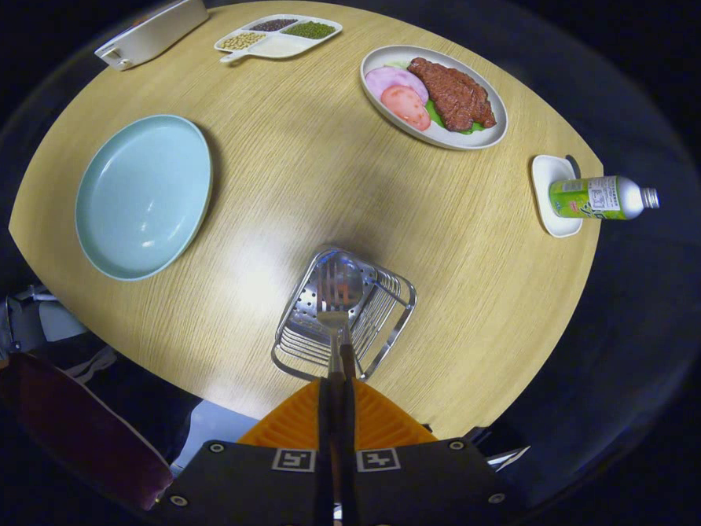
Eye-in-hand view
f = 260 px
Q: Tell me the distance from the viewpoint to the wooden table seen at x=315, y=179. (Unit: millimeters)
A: ~248 millimeters.
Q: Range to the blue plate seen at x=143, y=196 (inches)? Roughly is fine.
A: ~8 inches.
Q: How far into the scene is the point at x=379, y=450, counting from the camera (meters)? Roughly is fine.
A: ~0.06 meters.
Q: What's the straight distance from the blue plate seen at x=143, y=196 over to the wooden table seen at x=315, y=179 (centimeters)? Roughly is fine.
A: ~20 centimeters.
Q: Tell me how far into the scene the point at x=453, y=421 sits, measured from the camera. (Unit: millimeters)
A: ~318 millimeters.
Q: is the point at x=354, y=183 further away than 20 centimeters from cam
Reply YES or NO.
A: YES.
